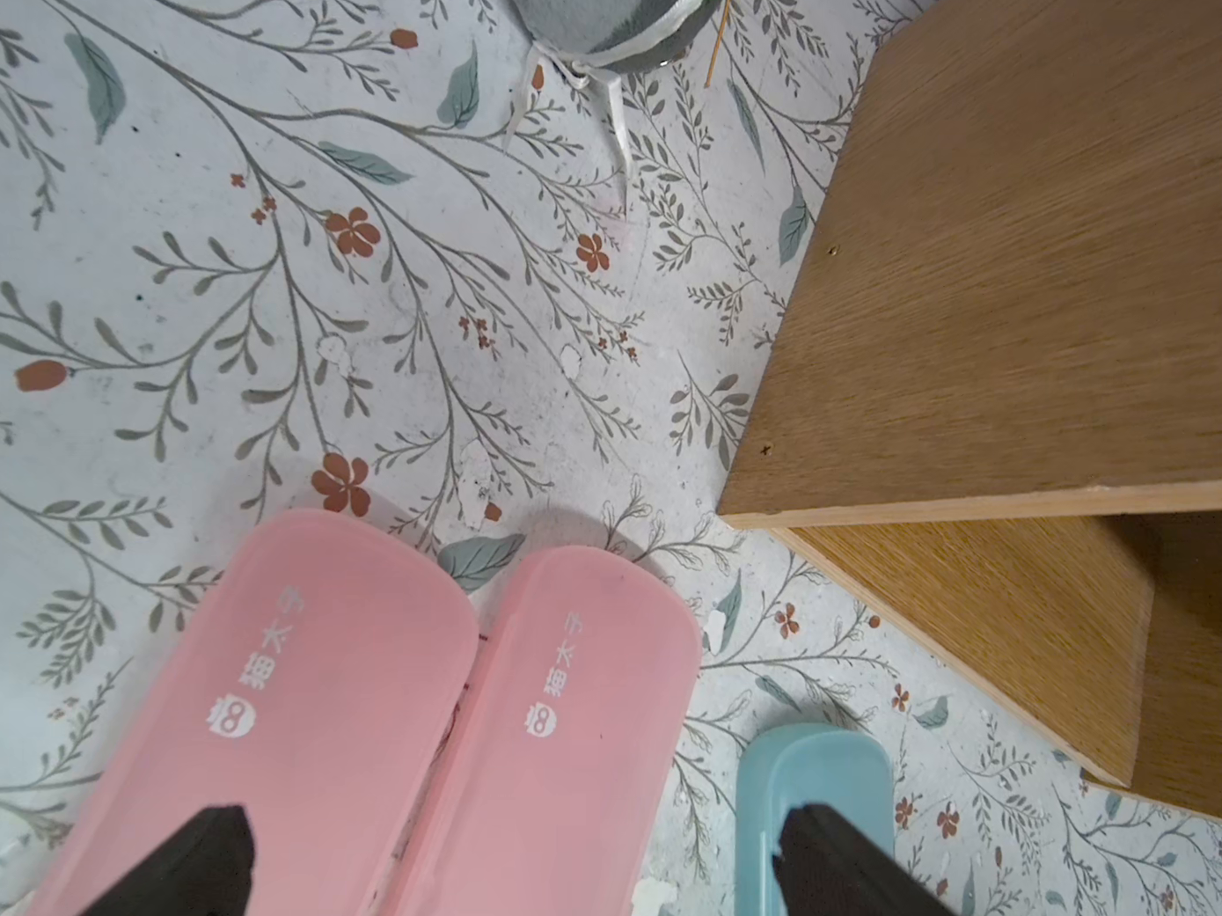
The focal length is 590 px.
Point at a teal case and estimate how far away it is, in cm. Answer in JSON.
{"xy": [803, 762], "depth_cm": 23.6}
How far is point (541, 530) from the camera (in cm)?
20.8
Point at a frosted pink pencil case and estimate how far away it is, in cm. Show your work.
Pixel: (293, 718)
Edge pixels: (131, 728), (395, 844)
Size in pixels = sqrt((395 - 131)^2 + (844 - 728)^2) = 288 px
Physical size ≈ 7.3 cm
Depth = focal length * physical size / size in pixels = 590 * 7.3 / 288 = 15.0 cm
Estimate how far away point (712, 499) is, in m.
0.241
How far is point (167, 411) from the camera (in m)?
0.163
